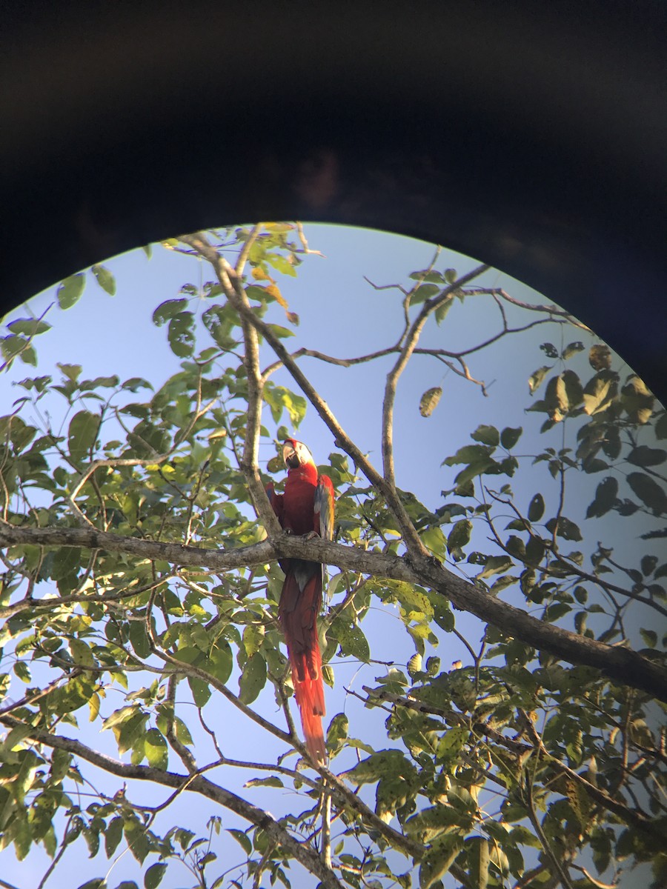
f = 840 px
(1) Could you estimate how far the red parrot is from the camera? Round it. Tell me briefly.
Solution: Around 8ft.
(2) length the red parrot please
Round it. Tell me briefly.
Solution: About 3ft, I think.
